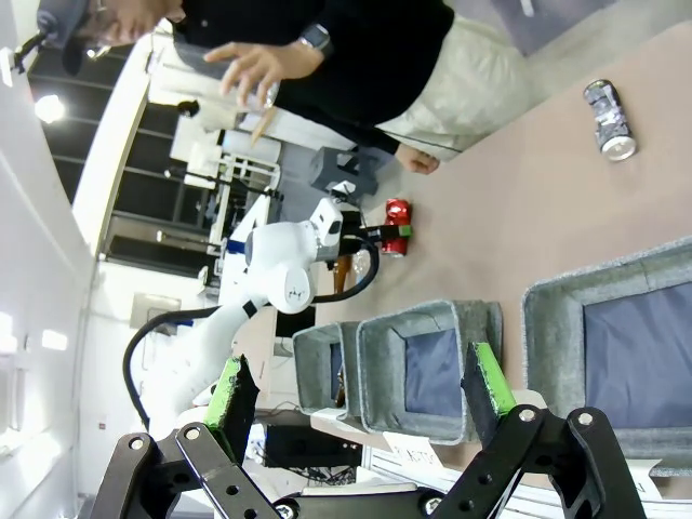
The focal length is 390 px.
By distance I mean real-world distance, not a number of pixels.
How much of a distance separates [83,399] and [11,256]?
9.086 feet

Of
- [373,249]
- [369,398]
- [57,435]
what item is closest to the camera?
[369,398]

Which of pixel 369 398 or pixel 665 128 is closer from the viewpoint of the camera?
pixel 665 128

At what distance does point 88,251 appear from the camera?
4843 millimetres

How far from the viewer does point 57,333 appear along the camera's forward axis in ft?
11.582

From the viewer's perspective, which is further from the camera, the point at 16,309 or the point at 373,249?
the point at 16,309

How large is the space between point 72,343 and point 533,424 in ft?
17.668

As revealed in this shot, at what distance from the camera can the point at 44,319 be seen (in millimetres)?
3140

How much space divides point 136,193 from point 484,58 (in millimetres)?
6138

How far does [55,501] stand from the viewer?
2.687m

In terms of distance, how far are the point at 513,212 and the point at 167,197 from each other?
6166mm

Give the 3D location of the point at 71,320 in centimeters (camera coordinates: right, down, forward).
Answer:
(-339.8, 64.4, 407.1)

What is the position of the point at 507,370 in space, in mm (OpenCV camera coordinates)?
(248, 157, 565)

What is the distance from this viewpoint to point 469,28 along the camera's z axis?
70.0 cm

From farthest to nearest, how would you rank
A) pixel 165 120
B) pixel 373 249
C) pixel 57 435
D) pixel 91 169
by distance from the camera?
pixel 165 120 > pixel 91 169 > pixel 57 435 > pixel 373 249

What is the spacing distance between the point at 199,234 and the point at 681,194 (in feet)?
20.403

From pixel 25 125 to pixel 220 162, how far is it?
2.926 metres

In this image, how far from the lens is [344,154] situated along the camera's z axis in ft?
9.370

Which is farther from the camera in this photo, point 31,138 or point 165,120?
point 165,120

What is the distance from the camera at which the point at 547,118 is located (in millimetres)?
554

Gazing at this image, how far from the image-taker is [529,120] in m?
0.592

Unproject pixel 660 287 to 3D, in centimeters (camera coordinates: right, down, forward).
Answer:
(36.1, 2.1, 35.5)

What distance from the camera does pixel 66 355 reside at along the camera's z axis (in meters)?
3.801
